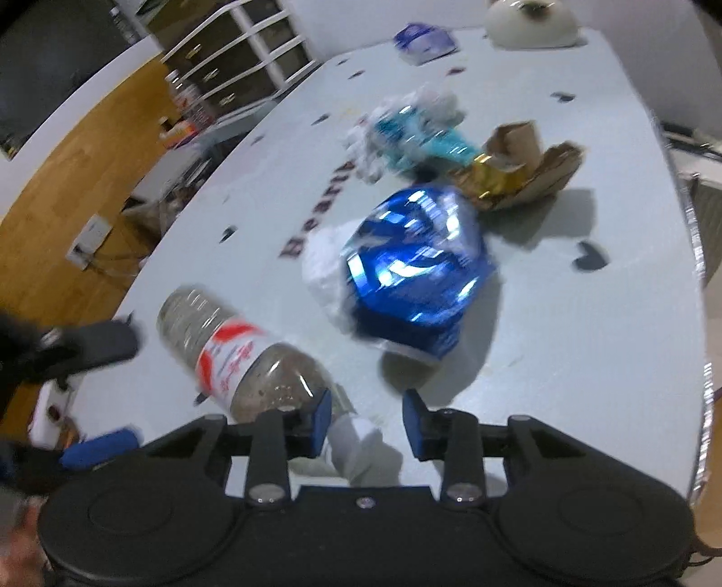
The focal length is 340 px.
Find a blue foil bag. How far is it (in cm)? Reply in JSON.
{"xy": [417, 259], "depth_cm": 17.4}
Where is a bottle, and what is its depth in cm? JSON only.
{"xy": [252, 371], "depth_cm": 16.9}
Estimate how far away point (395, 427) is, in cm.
19.2
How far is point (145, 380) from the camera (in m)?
0.32
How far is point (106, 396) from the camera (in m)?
0.34
